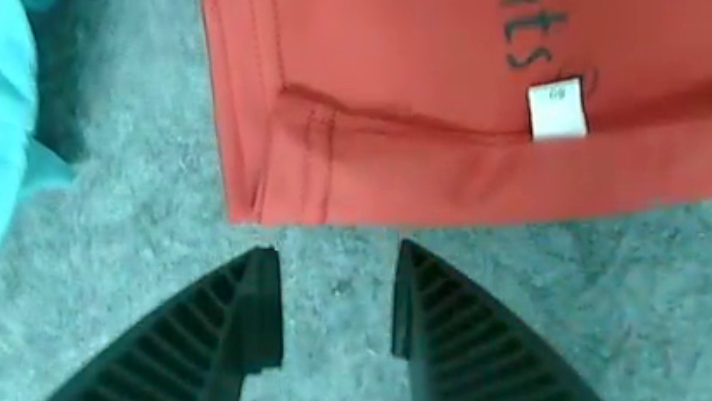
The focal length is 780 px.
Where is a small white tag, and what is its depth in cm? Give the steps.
Pixel: (559, 101)
Edge pixels: (552, 83), (560, 136)
Size in the image = √((560 − 552)² + (136 − 83)²) = 54 px
Real size ≈ 1.6 cm
Depth = focal length × real size / size in the image = 780 × 1.6 / 54 = 23.1 cm
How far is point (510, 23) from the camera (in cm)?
22.0
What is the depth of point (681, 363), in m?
0.253
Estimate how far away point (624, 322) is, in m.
0.249
